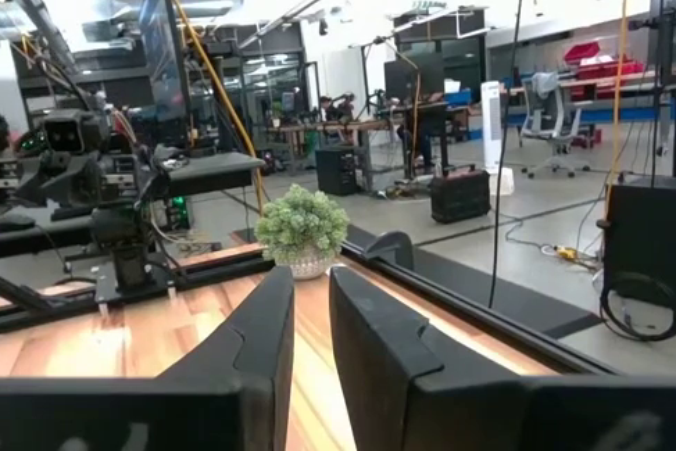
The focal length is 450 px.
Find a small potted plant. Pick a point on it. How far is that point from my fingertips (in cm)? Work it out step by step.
Where the fingertips would meet: at (316, 282), depth: about 10.9 cm
Small potted plant: at (301, 228), depth: about 66.7 cm
Ahead = object depth - fingertip depth = 66.7 - 10.9 = 55.8 cm
Right of the fingertips: about 3.3 cm
Down from the fingertips: about 1.5 cm
Straight-line distance = sqrt(ahead^2 + right^2 + down^2) = sqrt(55.8^2 + 3.3^2 + 1.5^2) = 55.9 cm
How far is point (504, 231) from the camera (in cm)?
323.6
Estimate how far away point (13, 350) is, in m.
0.608
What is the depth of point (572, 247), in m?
2.783
